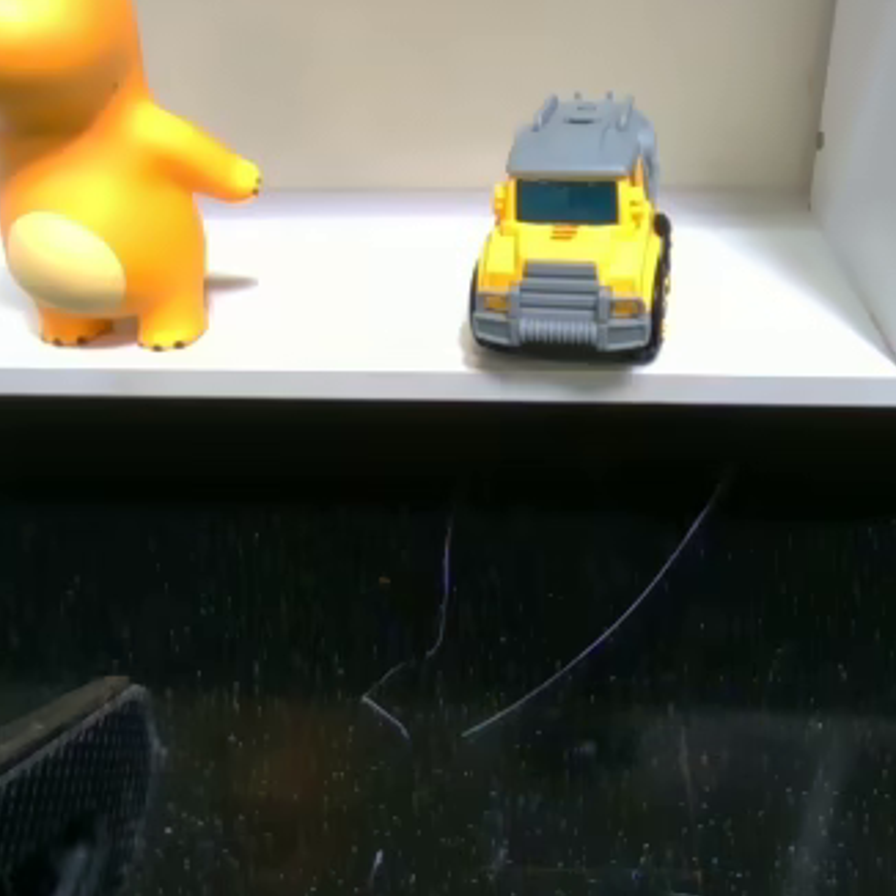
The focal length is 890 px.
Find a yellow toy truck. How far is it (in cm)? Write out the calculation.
Location: (573, 281)
Endpoints: (565, 350), (584, 101)
Span in pixels = √((584 − 565)² + (350 − 101)²) = 250 px
Actual span ≈ 7.8 cm
Depth = focal length × actual span / span in pixels = 890 × 7.8 / 250 = 27.8 cm
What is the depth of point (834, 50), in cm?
38.2
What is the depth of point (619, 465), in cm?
42.5
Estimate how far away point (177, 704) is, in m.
0.304
